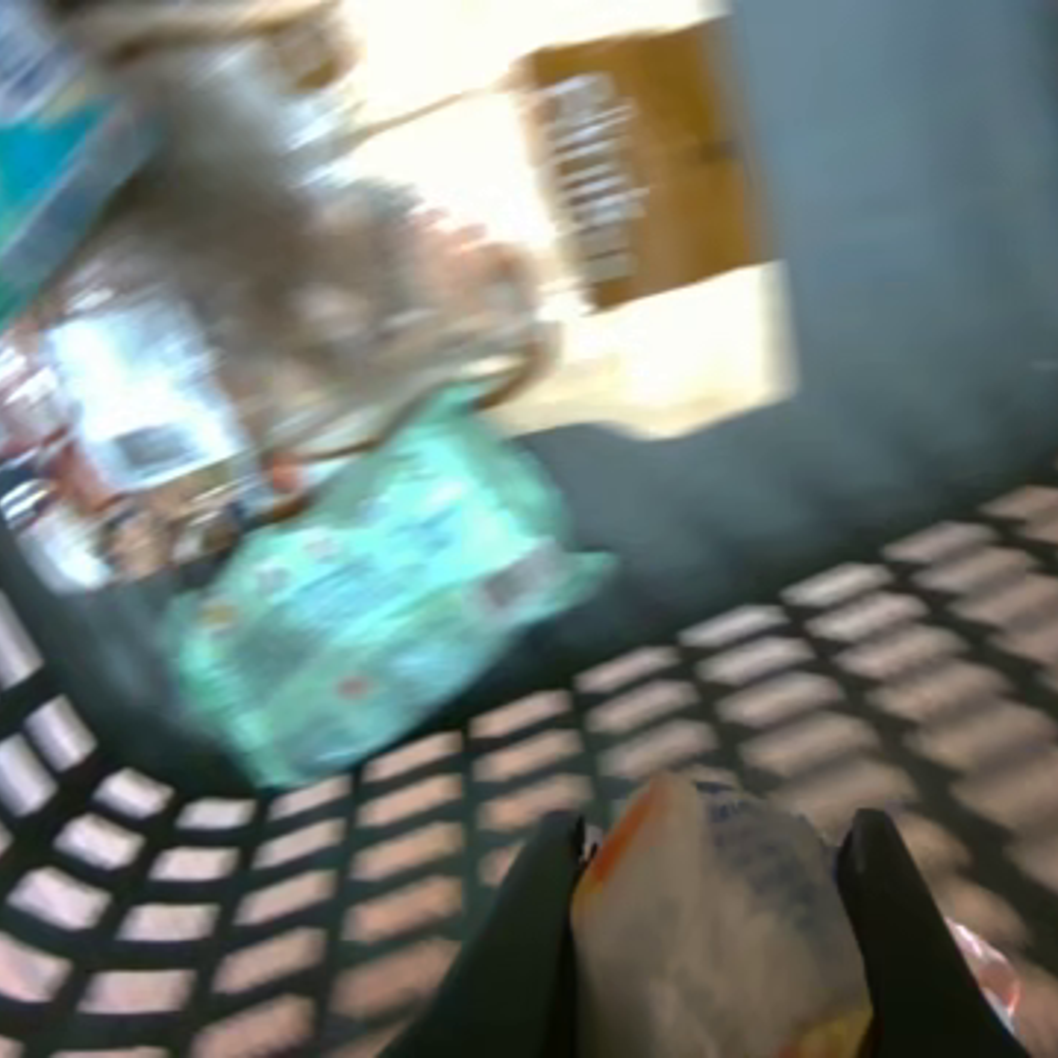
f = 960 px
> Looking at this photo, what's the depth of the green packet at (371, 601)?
The depth is 282 mm.
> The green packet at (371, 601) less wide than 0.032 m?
Nope.
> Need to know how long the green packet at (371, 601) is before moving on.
129 mm or so.
